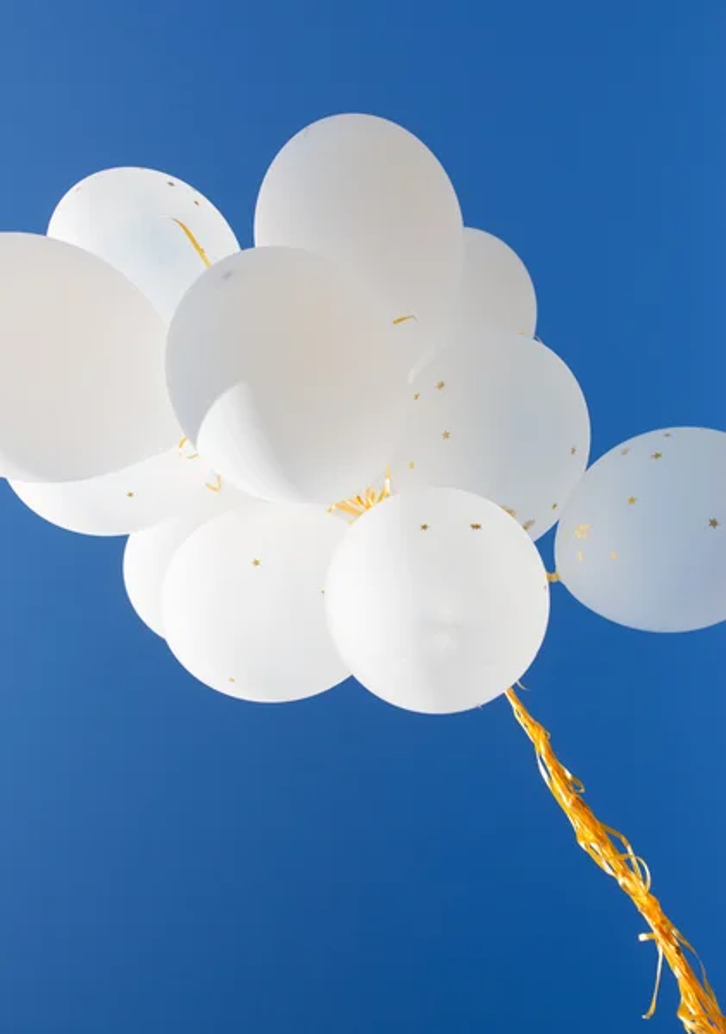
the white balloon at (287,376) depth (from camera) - 156 cm
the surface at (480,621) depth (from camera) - 158 cm
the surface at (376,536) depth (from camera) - 162 cm
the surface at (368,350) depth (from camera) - 160 cm
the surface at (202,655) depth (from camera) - 178 cm
